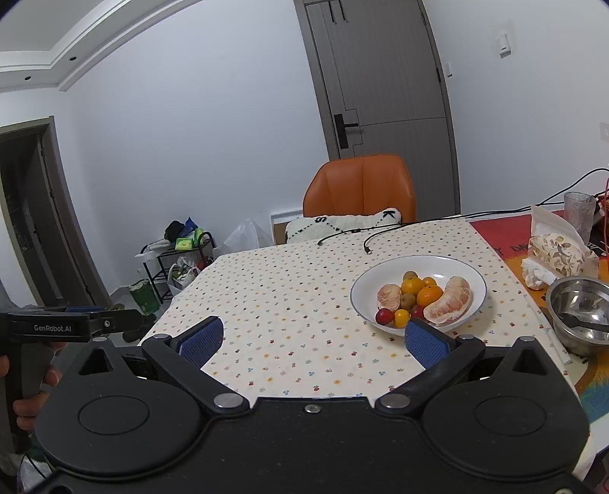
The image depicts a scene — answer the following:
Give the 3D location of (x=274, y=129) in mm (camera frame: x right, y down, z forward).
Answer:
(-265, -840, 1819)

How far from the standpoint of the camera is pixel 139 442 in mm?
37

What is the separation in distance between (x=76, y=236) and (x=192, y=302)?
2541 millimetres

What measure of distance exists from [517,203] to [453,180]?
31.38 inches

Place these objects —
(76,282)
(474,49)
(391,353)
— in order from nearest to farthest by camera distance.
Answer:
1. (391,353)
2. (474,49)
3. (76,282)

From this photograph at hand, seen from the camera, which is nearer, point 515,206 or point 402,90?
point 515,206

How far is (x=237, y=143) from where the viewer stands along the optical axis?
1.875 meters

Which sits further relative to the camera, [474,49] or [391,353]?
[474,49]

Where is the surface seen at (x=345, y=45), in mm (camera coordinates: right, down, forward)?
(217, -1377, 1526)

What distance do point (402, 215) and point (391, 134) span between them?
39.71 inches

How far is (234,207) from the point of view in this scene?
206.8 centimetres

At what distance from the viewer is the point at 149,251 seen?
6.645 feet

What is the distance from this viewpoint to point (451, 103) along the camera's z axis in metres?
1.565

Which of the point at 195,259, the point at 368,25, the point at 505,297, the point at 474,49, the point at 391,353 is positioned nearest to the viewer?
the point at 391,353

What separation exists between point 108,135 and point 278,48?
1.650 meters

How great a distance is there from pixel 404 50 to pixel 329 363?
6.496 feet

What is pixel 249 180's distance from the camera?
1979mm

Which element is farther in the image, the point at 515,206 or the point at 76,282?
the point at 76,282

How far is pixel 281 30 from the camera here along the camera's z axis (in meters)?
1.516

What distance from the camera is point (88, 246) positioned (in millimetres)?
2179

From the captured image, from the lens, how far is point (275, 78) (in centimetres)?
167.3

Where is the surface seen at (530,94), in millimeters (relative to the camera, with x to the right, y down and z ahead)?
(844, -610, 728)

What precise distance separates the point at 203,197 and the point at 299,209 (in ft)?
2.483
